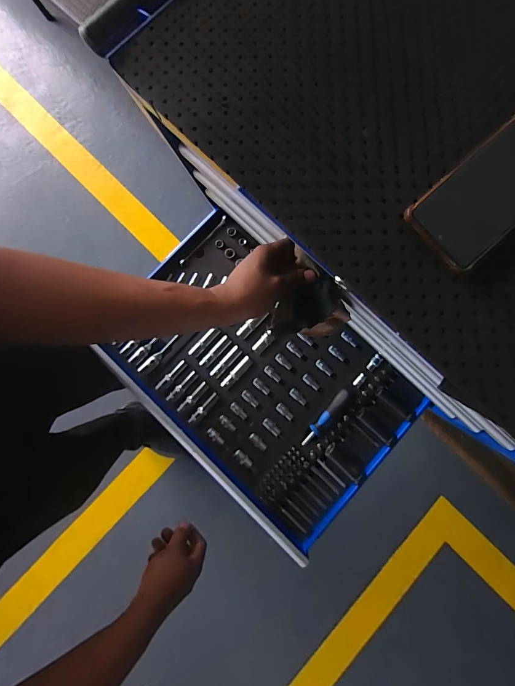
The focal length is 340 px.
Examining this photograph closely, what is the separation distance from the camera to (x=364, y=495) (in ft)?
4.465

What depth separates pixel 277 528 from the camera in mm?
729

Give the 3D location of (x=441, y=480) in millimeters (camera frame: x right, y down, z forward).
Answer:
(635, 437, 1222)

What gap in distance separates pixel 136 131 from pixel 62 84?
380 millimetres

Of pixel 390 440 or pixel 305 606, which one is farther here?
pixel 305 606

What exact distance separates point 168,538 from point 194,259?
1.585 ft

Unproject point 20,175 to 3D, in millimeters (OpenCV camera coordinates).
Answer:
(-869, -644, 1273)

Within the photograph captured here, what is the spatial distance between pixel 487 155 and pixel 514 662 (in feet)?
6.867

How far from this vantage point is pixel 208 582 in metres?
1.500

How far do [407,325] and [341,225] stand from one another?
11.4 centimetres

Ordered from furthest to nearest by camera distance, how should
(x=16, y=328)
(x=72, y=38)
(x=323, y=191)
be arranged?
(x=72, y=38)
(x=16, y=328)
(x=323, y=191)

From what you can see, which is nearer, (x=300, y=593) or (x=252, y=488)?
(x=252, y=488)

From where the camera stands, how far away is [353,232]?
0.311 m

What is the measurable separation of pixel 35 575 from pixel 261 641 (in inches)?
29.03

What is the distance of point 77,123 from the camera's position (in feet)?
4.063

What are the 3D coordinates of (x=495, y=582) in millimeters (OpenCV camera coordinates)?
(815, 775, 1269)

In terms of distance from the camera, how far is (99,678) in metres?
0.469

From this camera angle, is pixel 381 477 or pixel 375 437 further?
pixel 381 477

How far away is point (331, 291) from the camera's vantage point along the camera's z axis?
41.9 centimetres

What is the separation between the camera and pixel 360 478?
0.695 meters

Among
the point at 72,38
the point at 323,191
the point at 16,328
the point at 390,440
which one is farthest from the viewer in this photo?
the point at 72,38

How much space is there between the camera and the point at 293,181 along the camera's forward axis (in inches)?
12.31

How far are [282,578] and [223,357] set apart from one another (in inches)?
41.29
